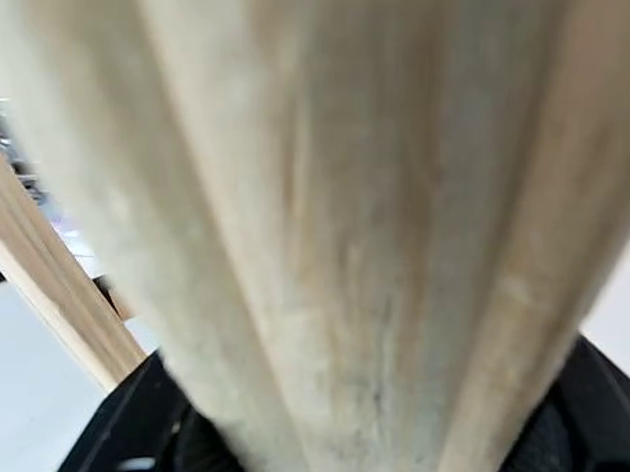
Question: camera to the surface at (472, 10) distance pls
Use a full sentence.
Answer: The surface at (472, 10) has a depth from the camera of 3.8cm.

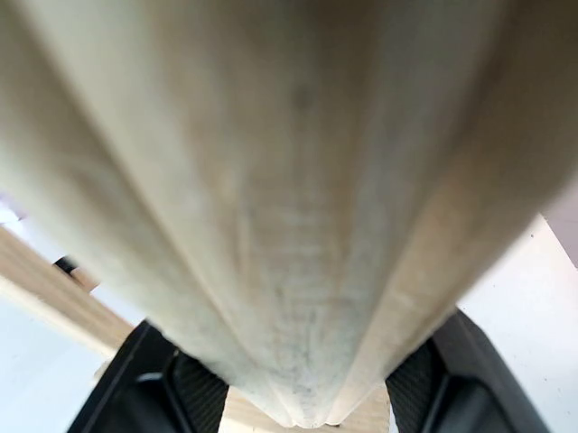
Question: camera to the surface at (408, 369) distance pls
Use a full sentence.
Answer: The surface at (408, 369) has a depth from the camera of 6.1cm.

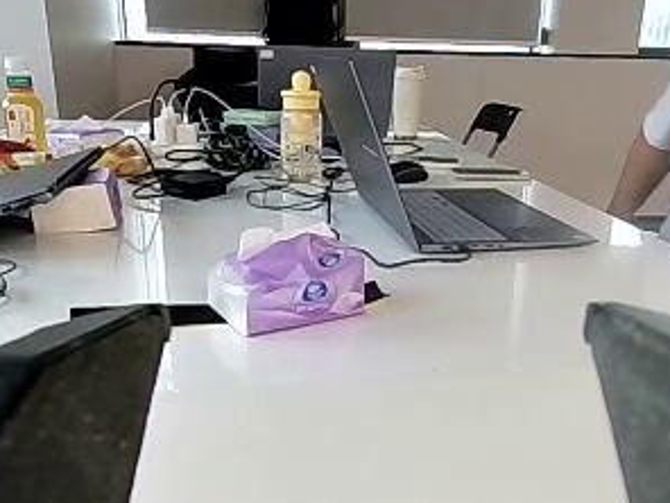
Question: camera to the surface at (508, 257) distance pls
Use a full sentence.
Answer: The surface at (508, 257) has a depth from the camera of 82.4cm.

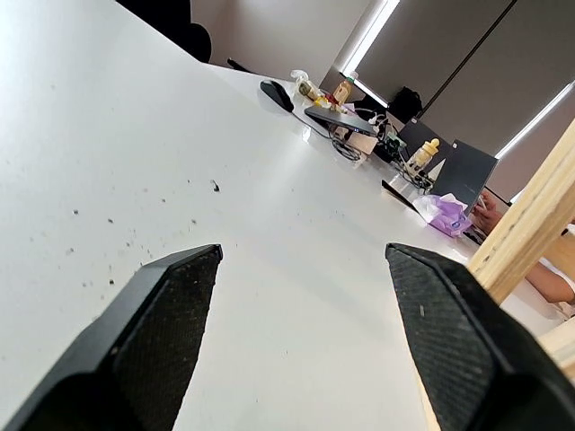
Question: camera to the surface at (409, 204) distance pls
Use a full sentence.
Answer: The surface at (409, 204) has a depth from the camera of 73.7cm.

